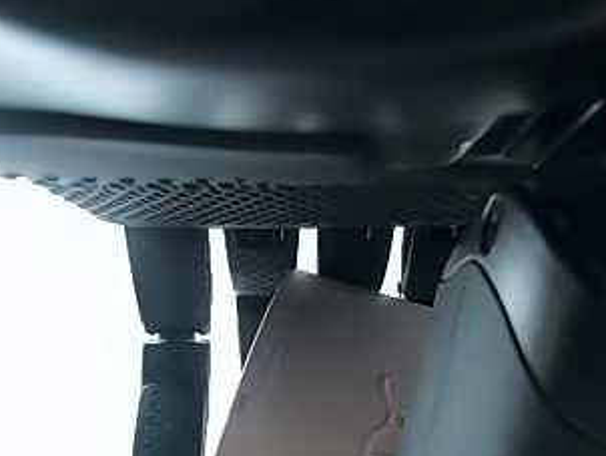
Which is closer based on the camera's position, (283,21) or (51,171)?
(283,21)

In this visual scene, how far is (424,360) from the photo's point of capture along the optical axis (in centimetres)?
8.7

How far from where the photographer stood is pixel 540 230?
59 millimetres

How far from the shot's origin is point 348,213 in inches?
3.29

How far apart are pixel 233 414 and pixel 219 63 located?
3.08 inches

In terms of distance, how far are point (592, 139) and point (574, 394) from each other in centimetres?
2.4

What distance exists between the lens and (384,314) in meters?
0.120

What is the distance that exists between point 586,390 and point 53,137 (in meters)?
0.057

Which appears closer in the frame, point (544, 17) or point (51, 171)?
point (544, 17)

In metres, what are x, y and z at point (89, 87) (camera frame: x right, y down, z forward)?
(-0.019, -0.012, 0.057)

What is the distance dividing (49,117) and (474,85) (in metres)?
0.040

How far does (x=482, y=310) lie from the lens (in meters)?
0.067

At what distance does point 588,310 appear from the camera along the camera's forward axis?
2.14 inches

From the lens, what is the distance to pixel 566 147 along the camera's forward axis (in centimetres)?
6.0

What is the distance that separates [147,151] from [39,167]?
1.6 centimetres

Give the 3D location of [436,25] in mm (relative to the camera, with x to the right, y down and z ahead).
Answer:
(10, -15, 50)

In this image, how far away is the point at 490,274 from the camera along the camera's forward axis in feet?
0.218

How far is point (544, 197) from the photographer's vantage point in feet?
0.204

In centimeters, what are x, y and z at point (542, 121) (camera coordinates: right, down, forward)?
(2.2, -1.0, 5.8)

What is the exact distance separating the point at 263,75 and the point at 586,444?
0.148 ft
